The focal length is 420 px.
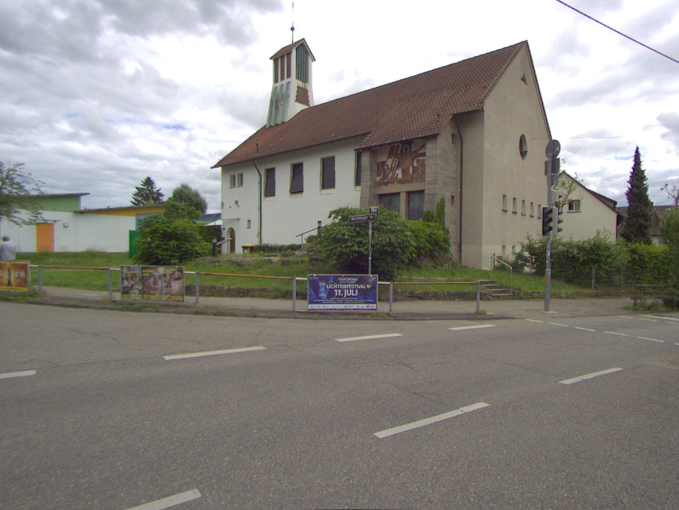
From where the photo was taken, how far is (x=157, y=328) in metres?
8.19

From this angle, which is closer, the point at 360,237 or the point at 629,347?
the point at 629,347

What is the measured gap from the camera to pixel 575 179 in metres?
45.5

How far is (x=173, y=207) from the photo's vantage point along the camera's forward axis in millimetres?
17699

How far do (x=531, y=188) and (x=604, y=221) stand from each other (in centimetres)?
2217

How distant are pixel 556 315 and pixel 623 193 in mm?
55064

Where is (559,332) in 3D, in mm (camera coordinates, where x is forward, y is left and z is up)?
(8671, -4672, -1587)

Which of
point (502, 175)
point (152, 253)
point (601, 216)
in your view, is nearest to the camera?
point (152, 253)

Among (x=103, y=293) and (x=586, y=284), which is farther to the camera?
(x=586, y=284)

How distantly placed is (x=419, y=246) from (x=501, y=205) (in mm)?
9293

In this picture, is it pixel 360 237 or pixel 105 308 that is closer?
pixel 105 308

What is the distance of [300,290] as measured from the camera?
42.7ft

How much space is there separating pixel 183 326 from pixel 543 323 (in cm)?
820

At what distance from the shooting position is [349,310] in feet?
35.9

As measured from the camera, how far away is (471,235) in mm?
22315

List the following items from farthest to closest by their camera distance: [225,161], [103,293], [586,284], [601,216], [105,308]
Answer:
[601,216]
[225,161]
[586,284]
[103,293]
[105,308]

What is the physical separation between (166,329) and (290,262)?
23.5 feet

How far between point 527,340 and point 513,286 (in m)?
8.67

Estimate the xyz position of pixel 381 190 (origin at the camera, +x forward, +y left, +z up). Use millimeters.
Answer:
(24709, -2508, 3668)

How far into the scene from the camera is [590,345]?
742cm

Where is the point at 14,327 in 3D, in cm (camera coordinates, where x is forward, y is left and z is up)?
(797, 600, -128)

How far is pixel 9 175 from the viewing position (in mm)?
24529

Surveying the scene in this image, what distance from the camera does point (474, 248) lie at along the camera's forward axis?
22.2m
